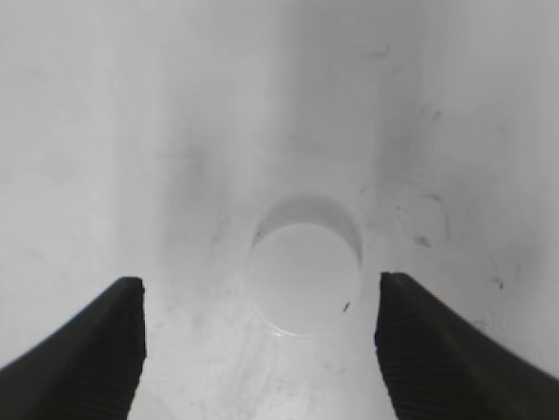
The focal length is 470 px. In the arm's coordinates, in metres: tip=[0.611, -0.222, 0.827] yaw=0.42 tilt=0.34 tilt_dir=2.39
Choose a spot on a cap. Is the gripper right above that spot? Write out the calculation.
Cap: at (304, 277)
Spot straight below the gripper: (275, 271)
Offset right in the image ≈ 0.010 m
Offset up in the image ≈ -0.002 m
Image right, in the arm's axes = (cos(yaw), sin(yaw)) = (cos(0.42), sin(0.42)) = (0.913, 0.408)
Image up, in the arm's axes = (-sin(yaw), cos(yaw)) = (-0.408, 0.913)
Move = offset right · image right + offset up · image up = 0.010 · (0.913, 0.408) + (-0.002) · (-0.408, 0.913) = (0.010, 0.002) m
Goal = tip + move = (0.611, -0.222) + (0.010, 0.002) = (0.621, -0.220) m
Length of the move = √(0.010² + 0.002²) = 0.010 m
Lined up (within 0.02 m)? 0.010 < 0.02, so yes
